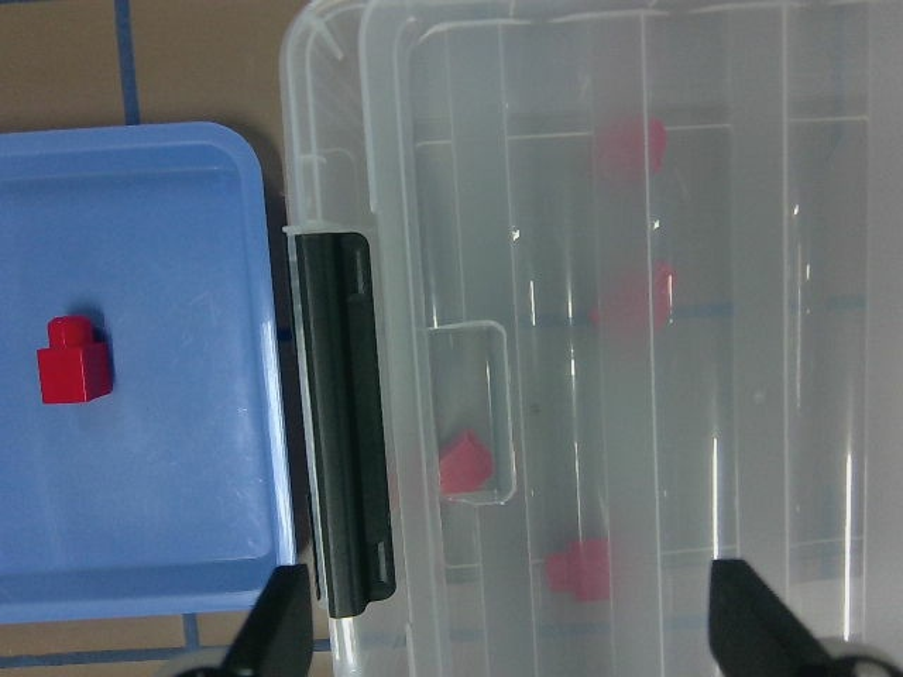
For the red block at (74, 367), give the up-or-down offset from the gripper's boresight in the wrist image. [cm] Round it.
Up by 1 centimeter.
Lateral offset, tool tip to the red block at (74, 367) in cm? Round it.
Left by 27 centimeters.
Along the direction of approach, how far does the red block at (74, 367) lie ahead of the tips in cm? Round it.
About 27 centimeters.
